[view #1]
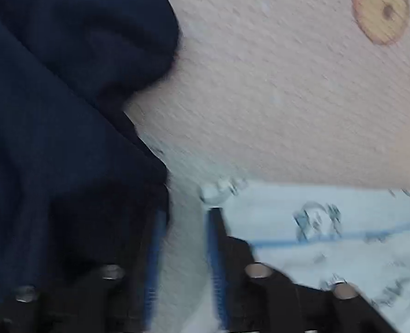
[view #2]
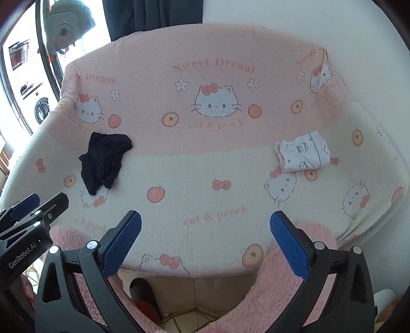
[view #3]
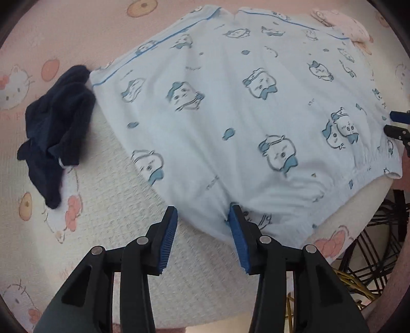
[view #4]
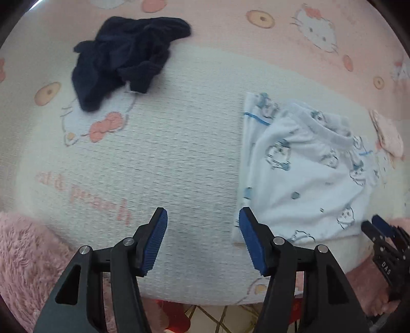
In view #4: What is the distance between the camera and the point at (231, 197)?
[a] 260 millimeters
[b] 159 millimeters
[b]
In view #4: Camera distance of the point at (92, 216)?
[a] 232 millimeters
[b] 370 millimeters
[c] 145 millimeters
[c]
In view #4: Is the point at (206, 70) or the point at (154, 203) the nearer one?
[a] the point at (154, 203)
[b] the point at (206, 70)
[a]
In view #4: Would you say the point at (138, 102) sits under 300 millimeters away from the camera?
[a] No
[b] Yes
[b]
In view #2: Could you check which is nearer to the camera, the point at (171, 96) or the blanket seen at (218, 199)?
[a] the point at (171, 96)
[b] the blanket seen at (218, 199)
[b]
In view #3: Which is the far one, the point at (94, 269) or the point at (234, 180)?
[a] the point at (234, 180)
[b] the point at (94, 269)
[a]
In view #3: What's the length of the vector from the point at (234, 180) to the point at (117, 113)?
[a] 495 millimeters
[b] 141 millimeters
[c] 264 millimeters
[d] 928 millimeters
[b]
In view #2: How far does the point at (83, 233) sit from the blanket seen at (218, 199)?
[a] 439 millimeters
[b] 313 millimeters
[a]
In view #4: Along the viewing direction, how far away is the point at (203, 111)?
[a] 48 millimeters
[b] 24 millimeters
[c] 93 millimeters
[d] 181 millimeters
[d]
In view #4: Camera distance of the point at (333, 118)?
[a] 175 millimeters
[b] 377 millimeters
[a]
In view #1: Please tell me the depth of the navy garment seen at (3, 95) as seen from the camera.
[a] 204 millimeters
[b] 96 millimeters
[b]
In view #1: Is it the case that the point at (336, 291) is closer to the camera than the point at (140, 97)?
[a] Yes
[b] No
[a]
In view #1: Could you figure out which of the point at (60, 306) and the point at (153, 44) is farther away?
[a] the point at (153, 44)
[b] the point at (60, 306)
[a]
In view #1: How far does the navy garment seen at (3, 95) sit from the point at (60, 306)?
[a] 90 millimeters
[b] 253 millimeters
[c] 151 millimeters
[a]
